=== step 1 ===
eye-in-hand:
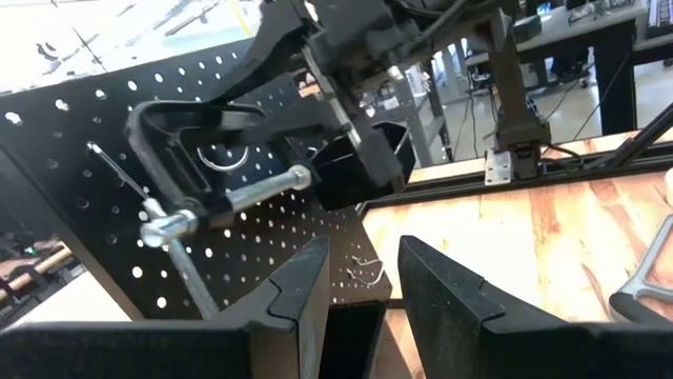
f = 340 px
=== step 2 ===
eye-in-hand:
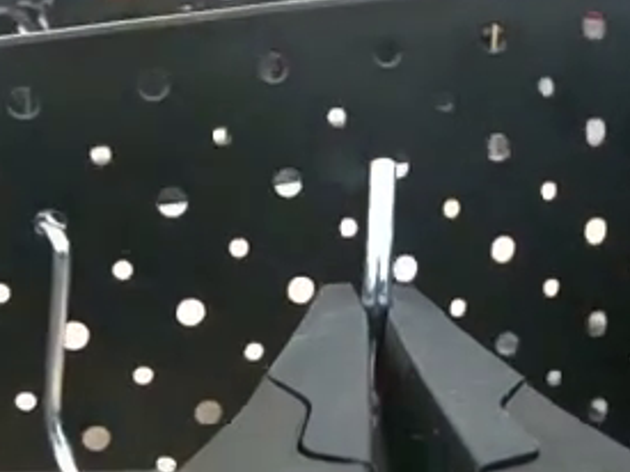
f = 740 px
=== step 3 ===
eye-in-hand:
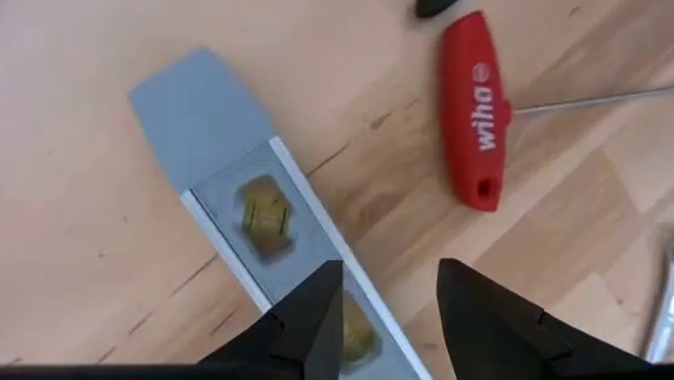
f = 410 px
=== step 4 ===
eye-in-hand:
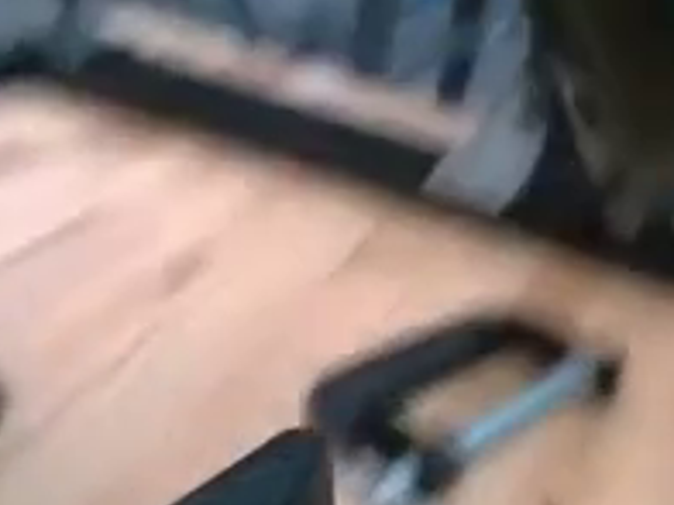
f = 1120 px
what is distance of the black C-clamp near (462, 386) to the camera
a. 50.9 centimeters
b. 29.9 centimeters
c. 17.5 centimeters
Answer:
a
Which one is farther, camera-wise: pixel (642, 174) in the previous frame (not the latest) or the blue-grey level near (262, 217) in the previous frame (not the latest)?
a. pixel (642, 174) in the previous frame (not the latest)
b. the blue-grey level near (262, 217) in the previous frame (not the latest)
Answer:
a
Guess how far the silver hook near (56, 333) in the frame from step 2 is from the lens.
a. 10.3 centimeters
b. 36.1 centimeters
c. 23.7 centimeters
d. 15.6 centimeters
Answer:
d
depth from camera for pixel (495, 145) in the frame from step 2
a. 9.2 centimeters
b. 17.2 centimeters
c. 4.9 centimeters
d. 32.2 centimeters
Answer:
b
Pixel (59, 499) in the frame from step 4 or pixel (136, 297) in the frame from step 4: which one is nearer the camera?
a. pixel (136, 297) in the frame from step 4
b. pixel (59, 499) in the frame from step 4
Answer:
b
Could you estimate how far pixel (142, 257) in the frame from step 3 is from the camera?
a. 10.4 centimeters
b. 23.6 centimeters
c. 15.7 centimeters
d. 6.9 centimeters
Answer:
c
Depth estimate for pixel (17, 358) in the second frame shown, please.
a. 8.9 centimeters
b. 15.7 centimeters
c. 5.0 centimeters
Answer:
b
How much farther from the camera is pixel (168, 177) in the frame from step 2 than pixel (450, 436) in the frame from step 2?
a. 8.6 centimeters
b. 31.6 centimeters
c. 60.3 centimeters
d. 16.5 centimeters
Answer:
a
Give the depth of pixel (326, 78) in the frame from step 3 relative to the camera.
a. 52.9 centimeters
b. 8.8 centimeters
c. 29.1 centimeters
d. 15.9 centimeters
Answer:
d
